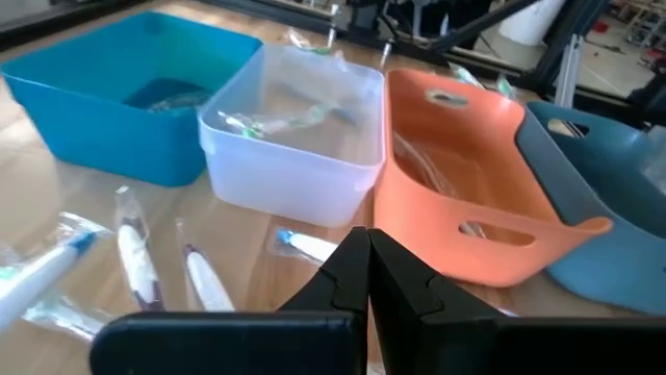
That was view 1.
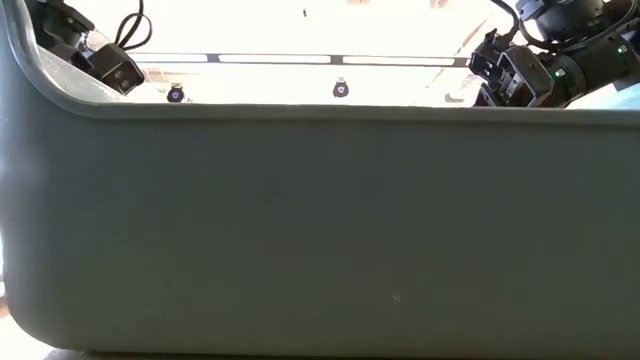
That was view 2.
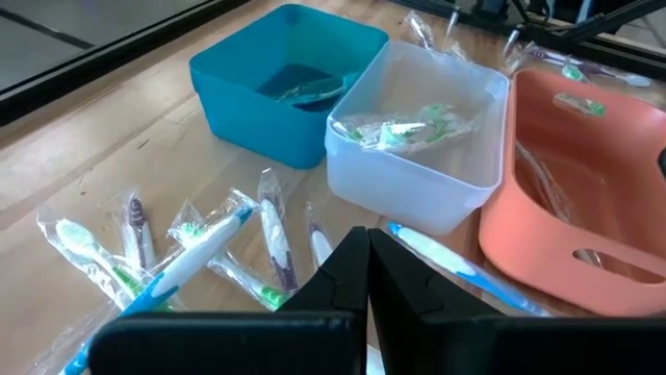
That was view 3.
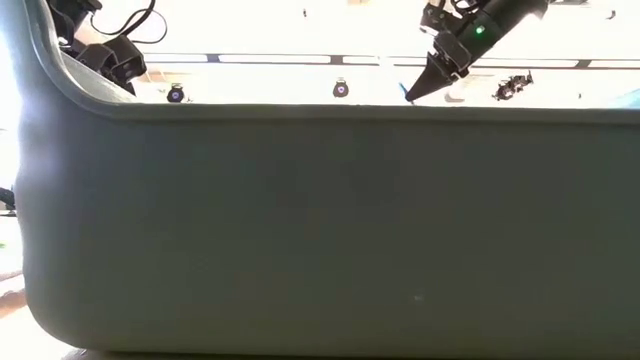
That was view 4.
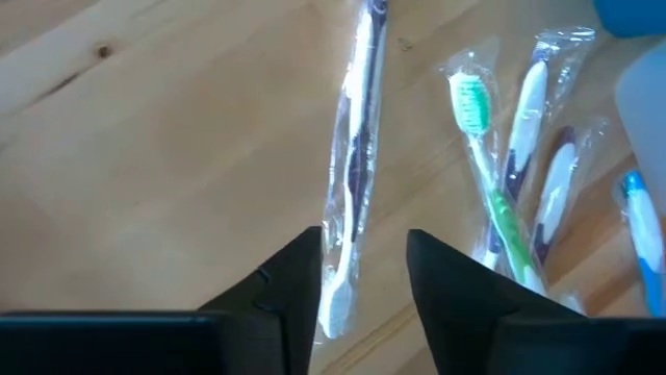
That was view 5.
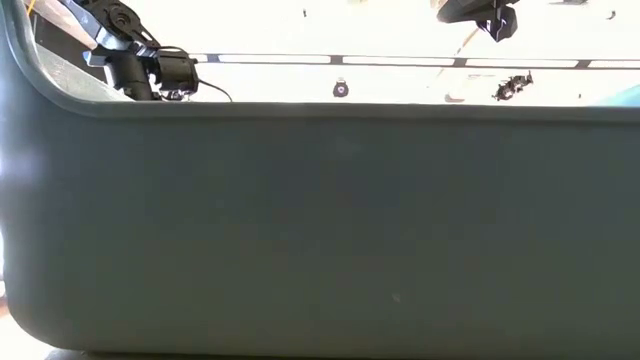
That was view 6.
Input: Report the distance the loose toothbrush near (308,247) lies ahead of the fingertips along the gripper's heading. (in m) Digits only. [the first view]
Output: 0.114
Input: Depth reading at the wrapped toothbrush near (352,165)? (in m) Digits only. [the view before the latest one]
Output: 0.173
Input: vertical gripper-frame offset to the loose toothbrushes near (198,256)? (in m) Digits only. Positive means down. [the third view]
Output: 0.044
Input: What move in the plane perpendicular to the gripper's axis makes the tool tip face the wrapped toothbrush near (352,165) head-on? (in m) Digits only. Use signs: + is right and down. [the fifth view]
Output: (-0.002, -0.008)
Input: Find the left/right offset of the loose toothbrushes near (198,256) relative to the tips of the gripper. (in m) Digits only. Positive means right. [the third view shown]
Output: -0.088
